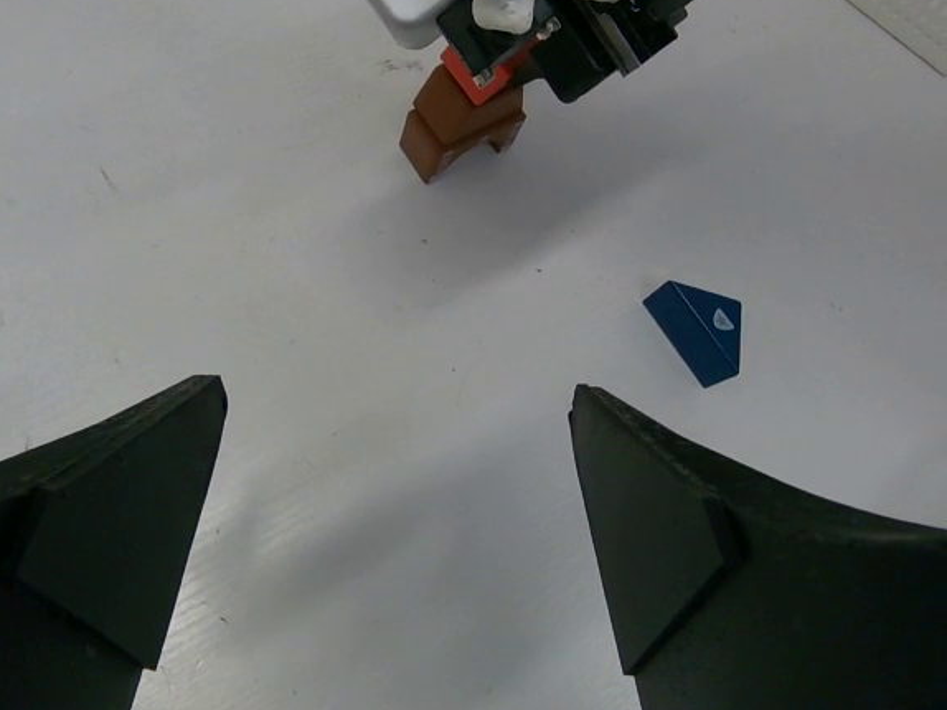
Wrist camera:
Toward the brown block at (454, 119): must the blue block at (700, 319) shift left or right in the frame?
Left.

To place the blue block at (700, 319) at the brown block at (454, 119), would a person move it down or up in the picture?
Up.

